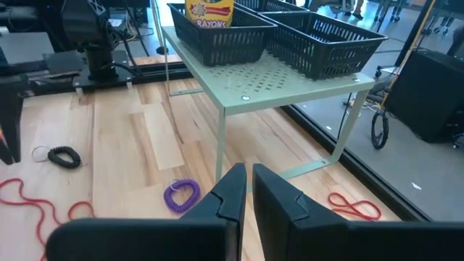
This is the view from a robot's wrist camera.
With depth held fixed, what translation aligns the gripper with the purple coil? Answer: Left: 8.0 cm and down: 13.4 cm
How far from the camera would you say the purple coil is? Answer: 33.9 cm
